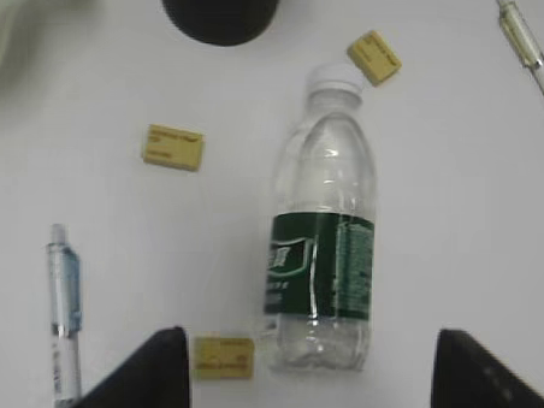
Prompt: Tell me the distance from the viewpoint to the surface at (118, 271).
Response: ~34.2 centimeters

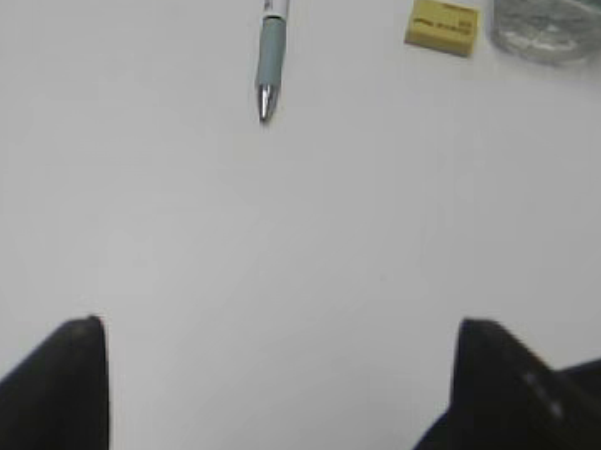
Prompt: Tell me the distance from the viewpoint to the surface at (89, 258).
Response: ~35.1 centimeters

